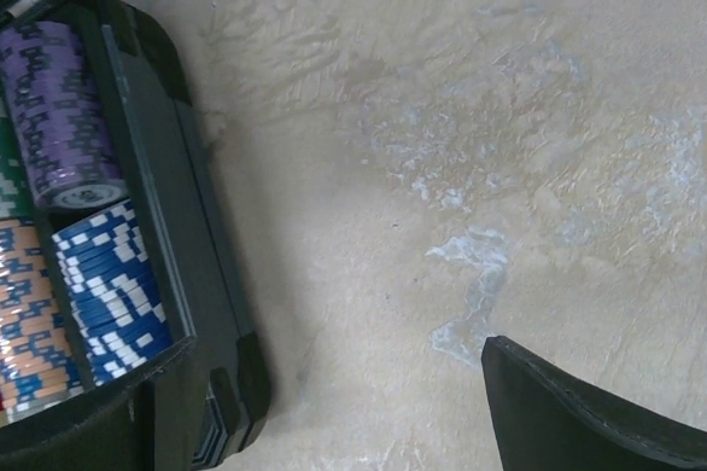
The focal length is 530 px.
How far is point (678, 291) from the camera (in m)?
0.19
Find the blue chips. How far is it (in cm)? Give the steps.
Position in the image: (114, 291)
Opposite edges: (71, 304), (154, 279)
Size in pixels = √((154 - 71)² + (304 - 279)²) = 87 px
Physical size ≈ 3.4 cm
Depth = focal length × physical size / size in pixels = 530 × 3.4 / 87 = 20.7 cm
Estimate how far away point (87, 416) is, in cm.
8.7
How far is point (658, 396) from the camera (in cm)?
19.7
